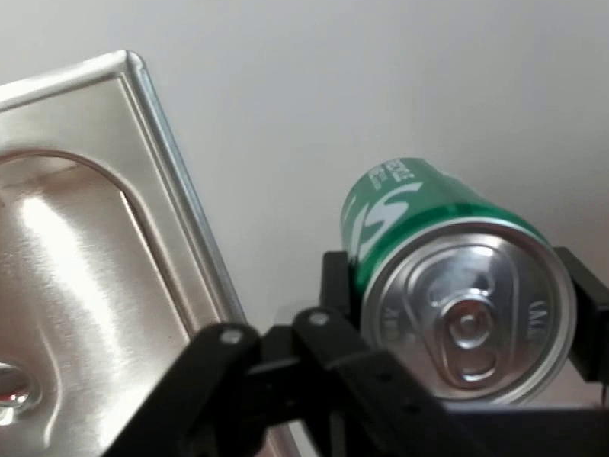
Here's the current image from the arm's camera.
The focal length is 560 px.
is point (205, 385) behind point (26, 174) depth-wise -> no
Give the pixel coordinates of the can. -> (437, 191)
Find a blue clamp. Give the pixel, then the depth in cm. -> blue clamp not visible
